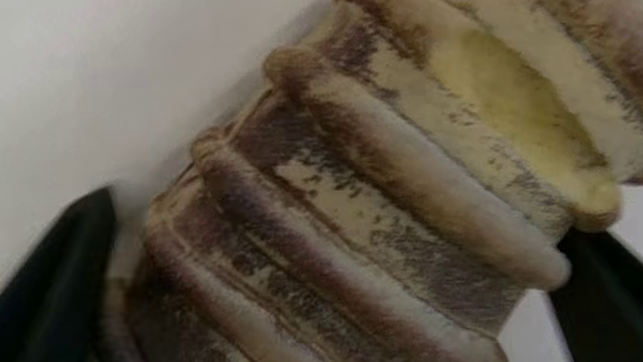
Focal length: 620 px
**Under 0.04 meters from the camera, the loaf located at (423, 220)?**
no

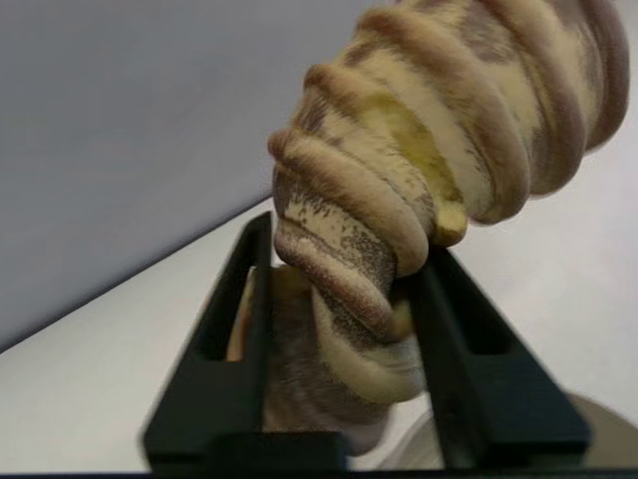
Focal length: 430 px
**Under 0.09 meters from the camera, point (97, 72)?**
no

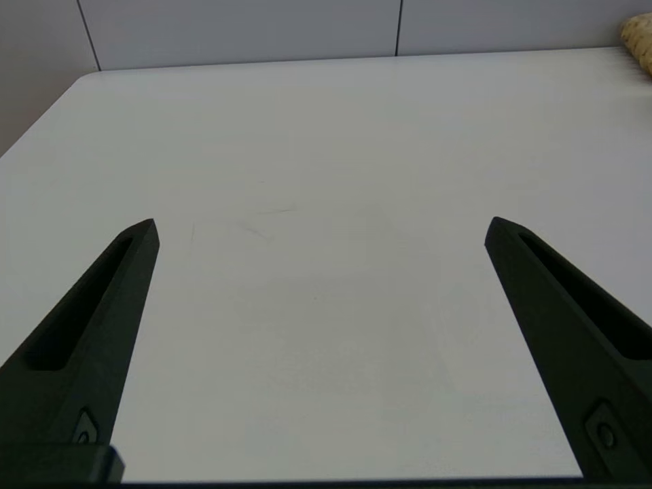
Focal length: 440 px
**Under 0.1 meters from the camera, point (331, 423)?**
no

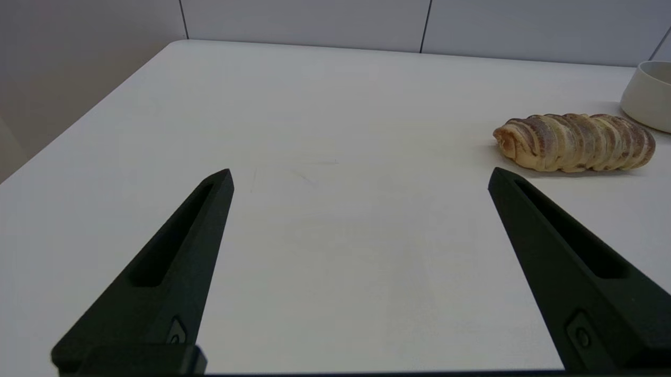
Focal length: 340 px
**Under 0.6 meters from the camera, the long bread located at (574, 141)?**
yes

